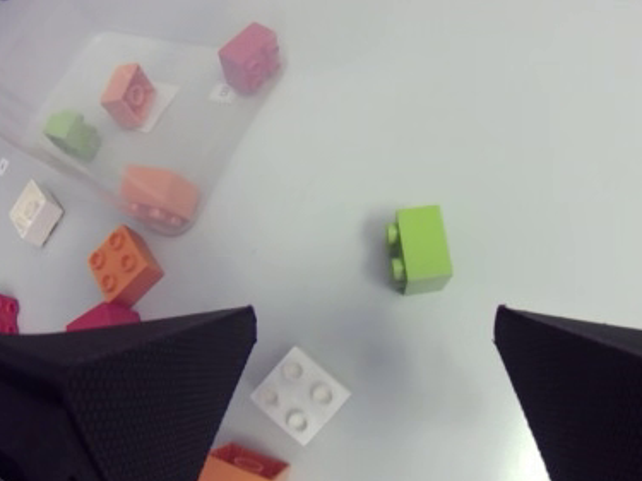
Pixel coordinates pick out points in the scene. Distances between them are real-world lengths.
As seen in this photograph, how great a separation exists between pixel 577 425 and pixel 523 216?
0.145m

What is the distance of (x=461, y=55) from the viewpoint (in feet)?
0.723

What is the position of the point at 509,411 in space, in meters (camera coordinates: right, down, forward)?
(0.084, 0.082, 0.154)

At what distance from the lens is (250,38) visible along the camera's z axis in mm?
185

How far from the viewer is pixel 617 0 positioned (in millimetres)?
226

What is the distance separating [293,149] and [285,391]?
12.8cm

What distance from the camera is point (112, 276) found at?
0.598ft

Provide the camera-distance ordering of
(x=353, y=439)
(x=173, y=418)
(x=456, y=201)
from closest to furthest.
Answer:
(x=173, y=418)
(x=353, y=439)
(x=456, y=201)

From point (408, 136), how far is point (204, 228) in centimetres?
12.3

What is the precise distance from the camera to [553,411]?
0.222 feet

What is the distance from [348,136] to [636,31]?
0.896 feet

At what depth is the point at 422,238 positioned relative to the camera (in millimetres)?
156

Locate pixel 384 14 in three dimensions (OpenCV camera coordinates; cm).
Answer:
(4.1, -16.1, 24.2)

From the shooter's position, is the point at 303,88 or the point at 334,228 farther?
the point at 303,88

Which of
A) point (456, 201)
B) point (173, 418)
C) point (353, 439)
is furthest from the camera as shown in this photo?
point (456, 201)

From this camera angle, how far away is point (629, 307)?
15.6 centimetres

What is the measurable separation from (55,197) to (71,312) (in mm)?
87

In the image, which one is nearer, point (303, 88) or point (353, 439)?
point (353, 439)

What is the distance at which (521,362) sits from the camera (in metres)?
0.084

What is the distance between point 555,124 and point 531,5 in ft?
0.399

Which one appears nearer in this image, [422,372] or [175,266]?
[422,372]

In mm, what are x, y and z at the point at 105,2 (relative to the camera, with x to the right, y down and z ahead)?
(-195, -195, 251)

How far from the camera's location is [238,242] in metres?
0.201
